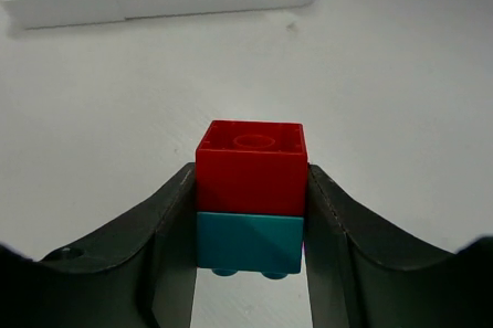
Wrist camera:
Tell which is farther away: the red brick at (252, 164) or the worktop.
the worktop
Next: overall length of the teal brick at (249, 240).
about 0.031 metres
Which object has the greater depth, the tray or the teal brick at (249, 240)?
the tray
